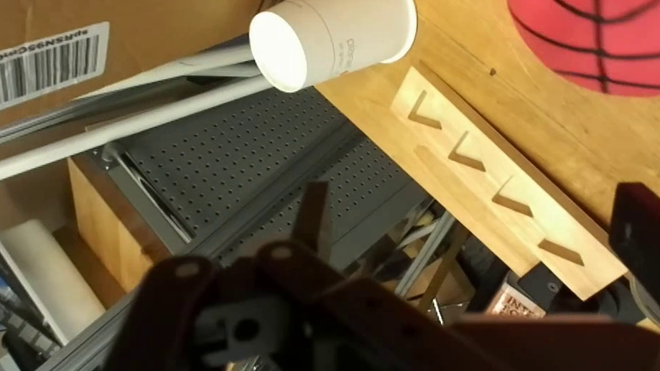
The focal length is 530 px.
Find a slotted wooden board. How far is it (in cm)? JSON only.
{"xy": [510, 198], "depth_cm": 41.1}
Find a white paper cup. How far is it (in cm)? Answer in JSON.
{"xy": [340, 28], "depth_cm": 36.9}
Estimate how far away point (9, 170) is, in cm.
95.4
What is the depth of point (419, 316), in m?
0.088
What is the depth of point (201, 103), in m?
1.045
